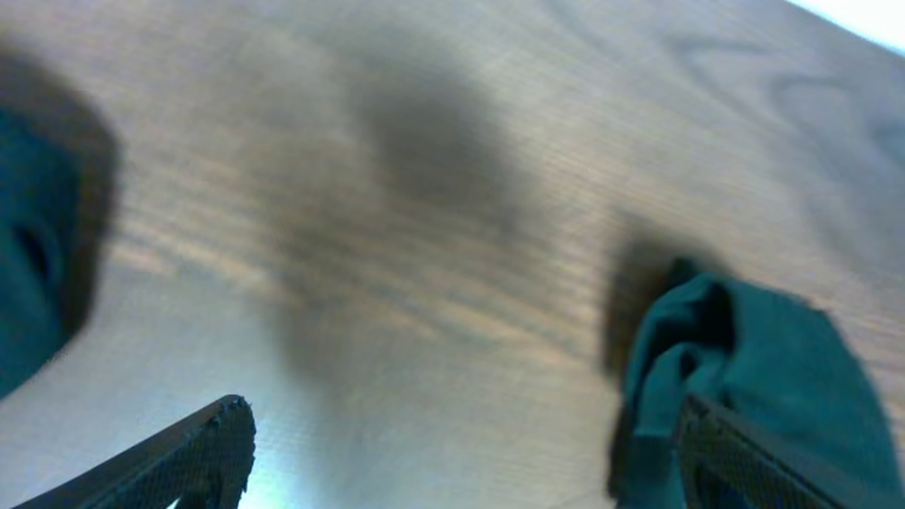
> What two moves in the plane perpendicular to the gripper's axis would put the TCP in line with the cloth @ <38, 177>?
The gripper should go 0.153 meters to the left and 0.024 meters up.
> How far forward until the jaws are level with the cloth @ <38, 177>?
Looks like 0.092 meters.
